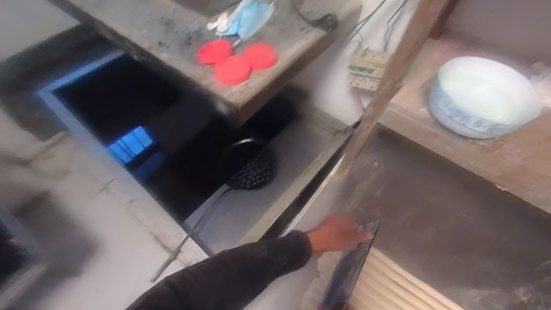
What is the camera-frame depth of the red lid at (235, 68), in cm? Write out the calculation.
Opposite edges: (214, 70), (251, 70)
Actual size across the view ≈ 7.2 cm
Apparent size = 251 − 214 = 37 px
Focal length ≈ 240 px
Distance = focal length × actual size / apparent size = 240 × 7.2 / 37 = 46.7 cm
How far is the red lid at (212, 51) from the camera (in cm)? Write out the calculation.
Opposite edges: (198, 58), (231, 45)
Actual size across the view ≈ 7.5 cm
Apparent size = √((231 − 198)² + (58 − 45)²) = 35 px
Distance = focal length × actual size / apparent size = 240 × 7.5 / 35 = 51.4 cm
